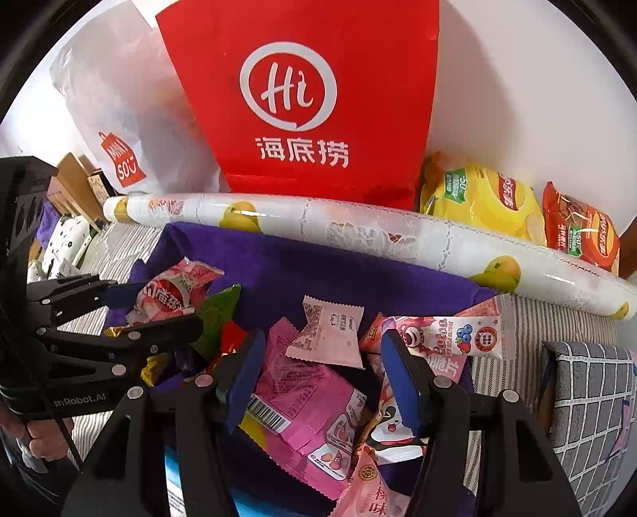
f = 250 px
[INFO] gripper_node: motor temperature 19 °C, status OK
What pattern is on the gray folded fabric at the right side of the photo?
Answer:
It has a grid pattern of pale lines.
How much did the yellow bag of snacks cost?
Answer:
The photo doesn't show a price, so I can't tell.
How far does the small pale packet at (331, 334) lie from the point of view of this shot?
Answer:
17.0 cm
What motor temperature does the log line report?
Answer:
19 °C
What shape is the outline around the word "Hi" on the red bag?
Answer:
It is a round speech bubble.
